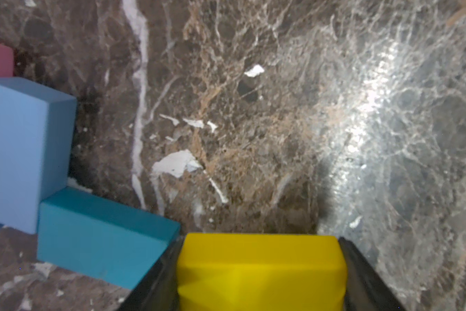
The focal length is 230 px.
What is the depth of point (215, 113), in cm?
10.4
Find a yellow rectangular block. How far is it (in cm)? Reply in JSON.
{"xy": [261, 274], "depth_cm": 8.0}
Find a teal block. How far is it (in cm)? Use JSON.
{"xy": [101, 239], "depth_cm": 10.4}
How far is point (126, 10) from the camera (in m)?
0.098
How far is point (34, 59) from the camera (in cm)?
10.5
